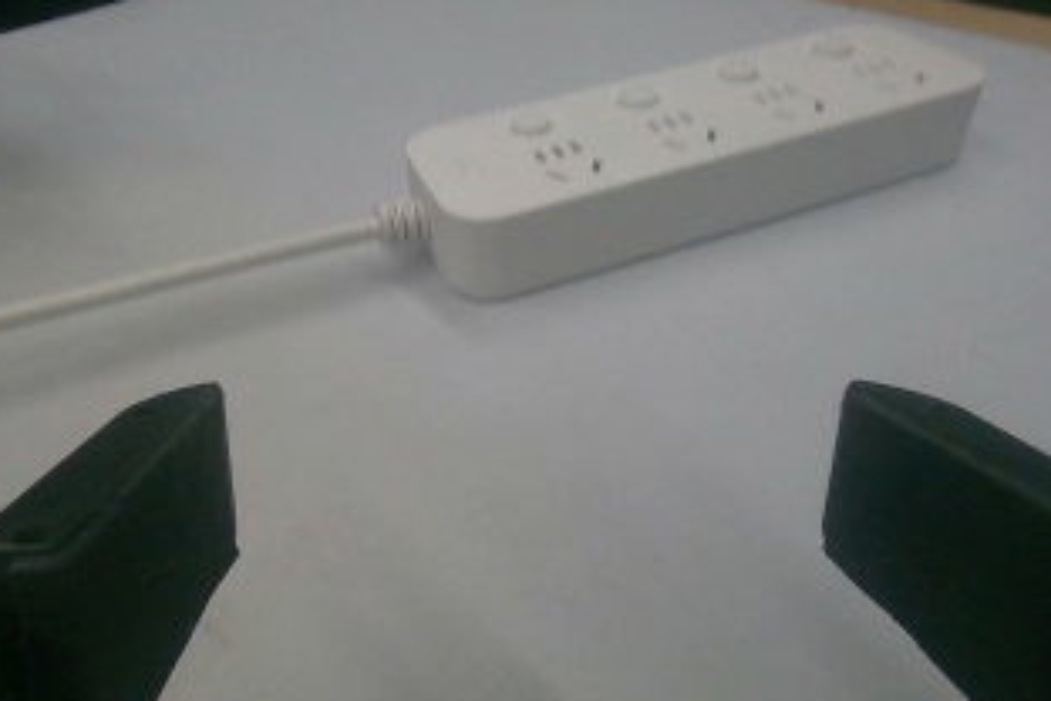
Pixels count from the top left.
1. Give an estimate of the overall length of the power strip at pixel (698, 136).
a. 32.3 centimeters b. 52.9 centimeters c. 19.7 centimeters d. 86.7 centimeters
c
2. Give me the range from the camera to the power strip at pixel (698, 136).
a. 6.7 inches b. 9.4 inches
b
